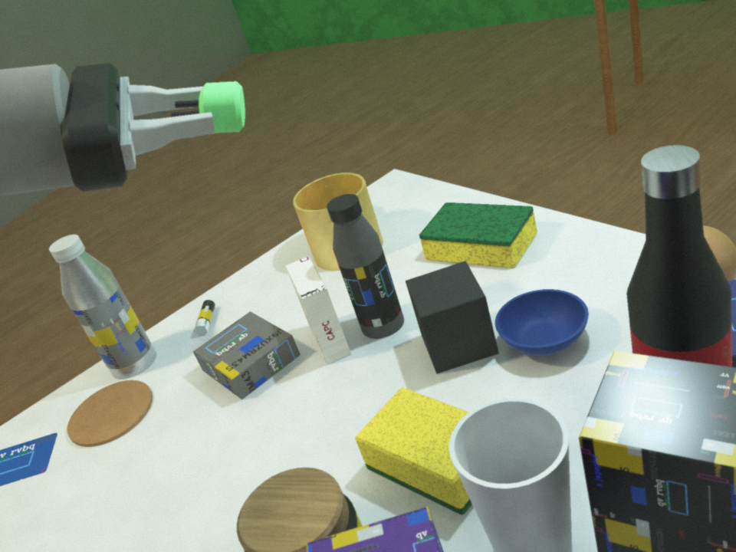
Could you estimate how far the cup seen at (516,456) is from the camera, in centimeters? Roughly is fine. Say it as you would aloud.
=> forty-nine centimetres
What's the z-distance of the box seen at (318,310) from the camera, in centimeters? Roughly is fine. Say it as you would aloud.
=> sixty-nine centimetres
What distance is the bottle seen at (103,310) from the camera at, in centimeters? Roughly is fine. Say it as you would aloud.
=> seventy-five centimetres
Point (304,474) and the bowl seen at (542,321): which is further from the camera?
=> the bowl seen at (542,321)
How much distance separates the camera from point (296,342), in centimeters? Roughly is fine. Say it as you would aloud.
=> seventy-six centimetres
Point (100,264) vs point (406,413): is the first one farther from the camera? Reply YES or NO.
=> YES
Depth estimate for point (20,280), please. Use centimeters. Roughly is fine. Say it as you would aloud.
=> two hundred sixty-three centimetres
